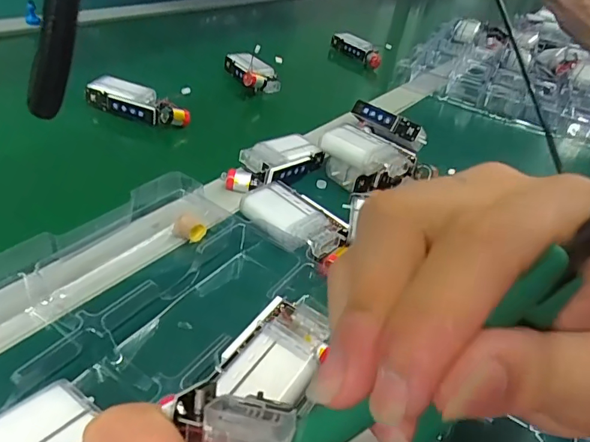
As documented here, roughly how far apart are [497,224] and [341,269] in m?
0.05

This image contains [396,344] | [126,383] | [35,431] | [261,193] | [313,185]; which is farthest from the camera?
[313,185]

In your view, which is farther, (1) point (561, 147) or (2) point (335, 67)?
(2) point (335, 67)

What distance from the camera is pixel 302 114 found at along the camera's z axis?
84.1 cm

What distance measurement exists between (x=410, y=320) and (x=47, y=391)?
0.18 m

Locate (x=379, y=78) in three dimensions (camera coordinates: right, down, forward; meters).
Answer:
(0.131, -0.220, 0.698)

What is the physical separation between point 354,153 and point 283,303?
17.3 centimetres

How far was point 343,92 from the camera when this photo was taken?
76.9cm

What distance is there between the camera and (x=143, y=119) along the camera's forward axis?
45.9 centimetres

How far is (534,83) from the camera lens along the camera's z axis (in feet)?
2.22

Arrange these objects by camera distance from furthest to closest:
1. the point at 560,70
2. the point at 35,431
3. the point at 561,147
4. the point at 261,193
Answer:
the point at 560,70 → the point at 561,147 → the point at 261,193 → the point at 35,431

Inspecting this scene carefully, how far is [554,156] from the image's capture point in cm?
56.9

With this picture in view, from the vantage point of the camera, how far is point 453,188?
124mm

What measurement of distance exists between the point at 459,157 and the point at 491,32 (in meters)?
0.26

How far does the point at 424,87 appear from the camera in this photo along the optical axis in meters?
0.61

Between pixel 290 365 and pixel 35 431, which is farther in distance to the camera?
pixel 290 365

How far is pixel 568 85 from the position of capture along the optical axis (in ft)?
2.20

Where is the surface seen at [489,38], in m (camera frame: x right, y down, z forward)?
(0.321, -0.302, 0.745)

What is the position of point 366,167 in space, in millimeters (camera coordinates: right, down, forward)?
(61, -45, 381)

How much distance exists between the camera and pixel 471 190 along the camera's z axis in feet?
0.41

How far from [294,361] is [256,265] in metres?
0.09

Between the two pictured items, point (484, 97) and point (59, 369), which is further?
point (484, 97)

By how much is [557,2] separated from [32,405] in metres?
0.76
